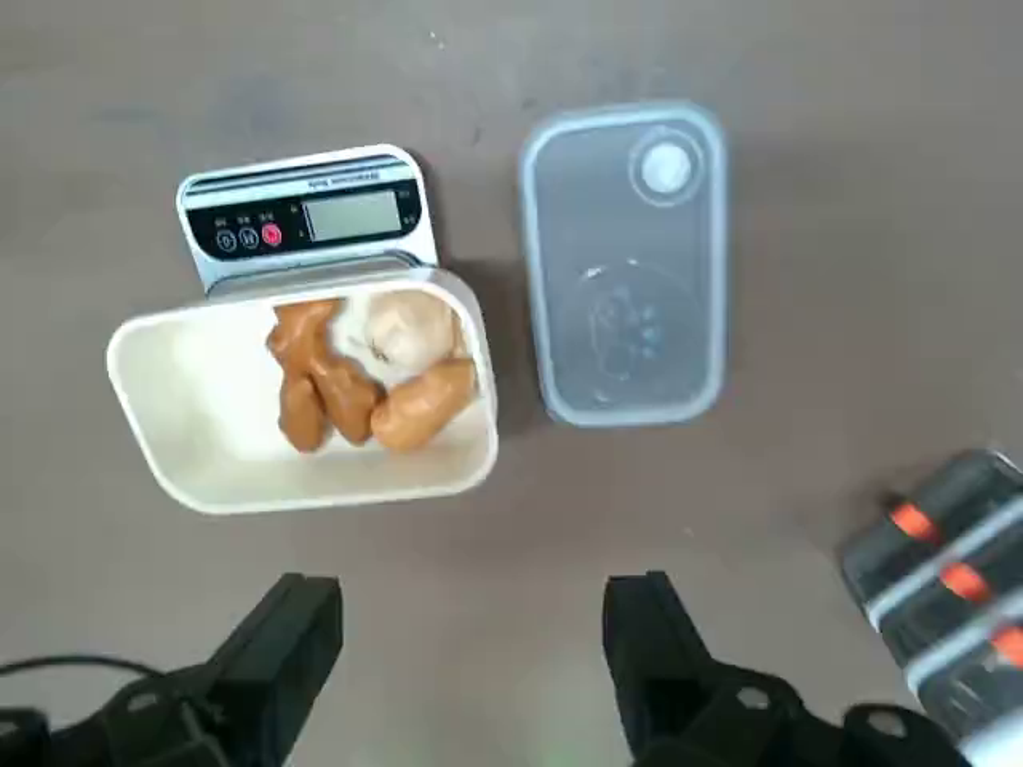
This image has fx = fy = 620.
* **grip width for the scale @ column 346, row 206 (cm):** 6.1
